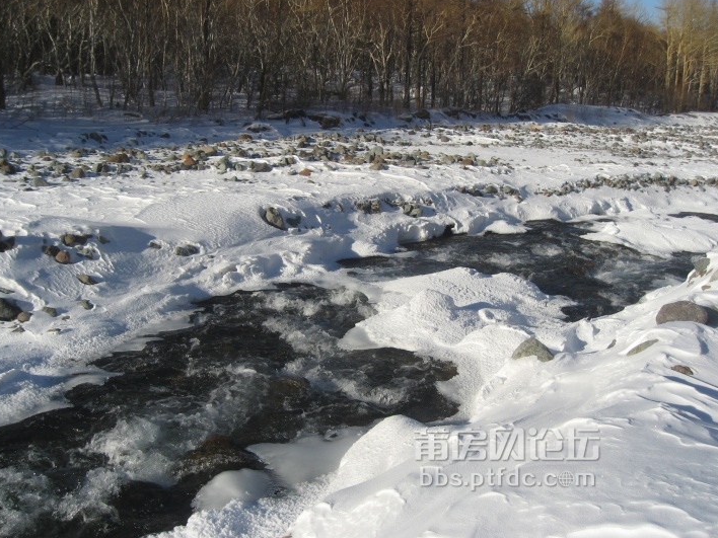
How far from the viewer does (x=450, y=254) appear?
7.03m

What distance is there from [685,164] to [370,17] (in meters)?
9.70

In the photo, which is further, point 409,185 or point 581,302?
point 409,185

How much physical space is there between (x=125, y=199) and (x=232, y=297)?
2040mm

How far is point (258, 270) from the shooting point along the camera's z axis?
19.2 ft

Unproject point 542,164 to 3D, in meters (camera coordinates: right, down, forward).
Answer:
(3.19, -1.82, 10.95)

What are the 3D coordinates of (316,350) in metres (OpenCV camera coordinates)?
(-0.30, 0.59, 4.52)

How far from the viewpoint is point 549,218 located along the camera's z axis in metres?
8.80

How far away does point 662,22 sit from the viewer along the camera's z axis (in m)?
31.7

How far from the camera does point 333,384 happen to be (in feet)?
13.2

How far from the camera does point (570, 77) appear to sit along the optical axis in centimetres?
2459

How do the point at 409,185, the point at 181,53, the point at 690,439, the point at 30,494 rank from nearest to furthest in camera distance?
1. the point at 690,439
2. the point at 30,494
3. the point at 409,185
4. the point at 181,53

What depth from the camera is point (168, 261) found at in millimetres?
5653

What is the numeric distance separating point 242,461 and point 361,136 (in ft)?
31.2

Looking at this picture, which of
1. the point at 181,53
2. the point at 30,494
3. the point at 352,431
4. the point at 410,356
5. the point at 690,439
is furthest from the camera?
the point at 181,53

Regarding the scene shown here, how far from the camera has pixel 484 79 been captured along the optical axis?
62.0ft

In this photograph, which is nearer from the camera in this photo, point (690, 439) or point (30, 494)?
point (690, 439)

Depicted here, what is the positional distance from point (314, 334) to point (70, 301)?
75.8 inches

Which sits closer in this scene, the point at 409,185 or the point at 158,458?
the point at 158,458

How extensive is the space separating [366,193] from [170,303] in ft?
11.2

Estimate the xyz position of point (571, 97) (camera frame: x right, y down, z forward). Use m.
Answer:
(8.49, -6.85, 25.16)

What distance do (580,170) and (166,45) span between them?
818 centimetres

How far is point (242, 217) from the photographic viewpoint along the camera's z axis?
656 centimetres
